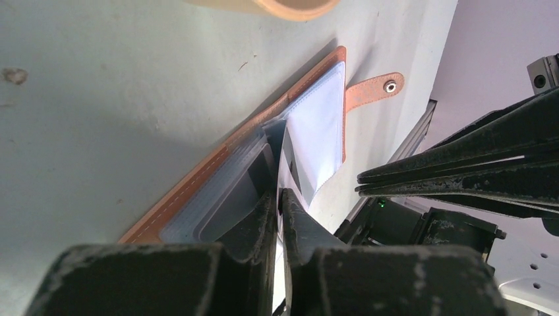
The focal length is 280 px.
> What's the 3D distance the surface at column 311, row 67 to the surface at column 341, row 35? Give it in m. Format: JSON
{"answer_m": 0.034}
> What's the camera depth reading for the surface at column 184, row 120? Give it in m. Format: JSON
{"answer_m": 0.105}
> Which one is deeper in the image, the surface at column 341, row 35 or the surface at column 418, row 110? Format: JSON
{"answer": "surface at column 418, row 110"}
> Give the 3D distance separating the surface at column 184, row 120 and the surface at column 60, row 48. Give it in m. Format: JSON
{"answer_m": 0.043}
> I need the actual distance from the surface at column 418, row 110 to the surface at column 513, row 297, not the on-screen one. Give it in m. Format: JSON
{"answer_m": 0.290}
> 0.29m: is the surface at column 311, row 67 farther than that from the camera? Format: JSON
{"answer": false}
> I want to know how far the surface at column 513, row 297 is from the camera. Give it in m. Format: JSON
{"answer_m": 0.288}
